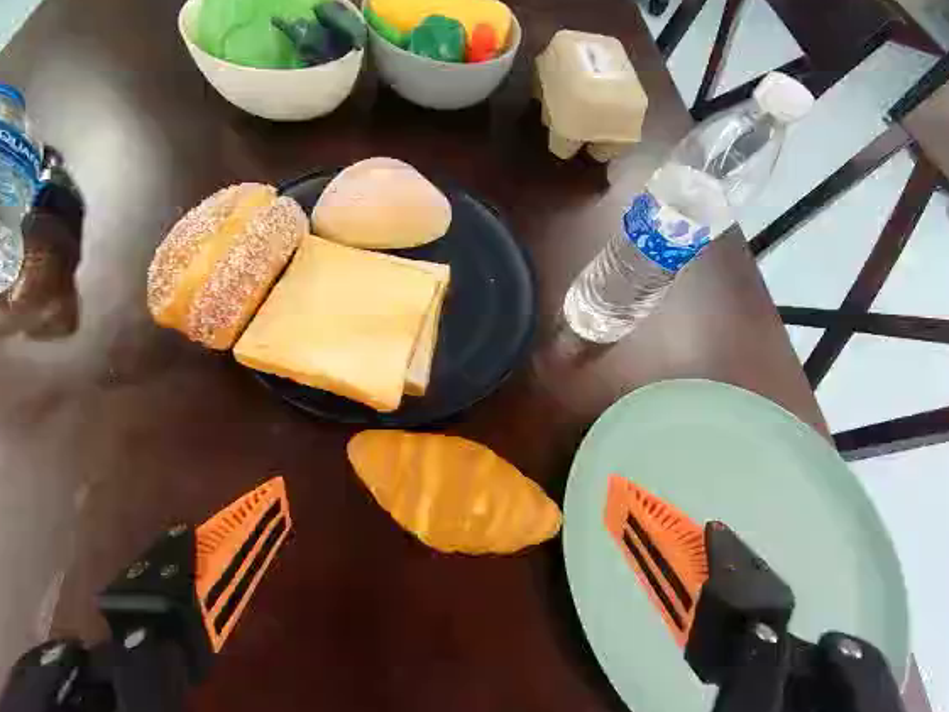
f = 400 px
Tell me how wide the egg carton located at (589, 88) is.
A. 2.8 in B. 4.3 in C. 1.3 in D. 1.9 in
B
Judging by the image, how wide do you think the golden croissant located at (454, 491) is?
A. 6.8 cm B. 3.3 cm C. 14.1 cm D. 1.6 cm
A
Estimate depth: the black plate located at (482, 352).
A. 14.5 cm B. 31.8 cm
B
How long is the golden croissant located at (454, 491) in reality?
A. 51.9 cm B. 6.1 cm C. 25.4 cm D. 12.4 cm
D
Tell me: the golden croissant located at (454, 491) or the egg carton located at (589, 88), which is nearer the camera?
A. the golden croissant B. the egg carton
A
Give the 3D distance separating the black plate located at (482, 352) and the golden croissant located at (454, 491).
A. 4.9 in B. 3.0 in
A
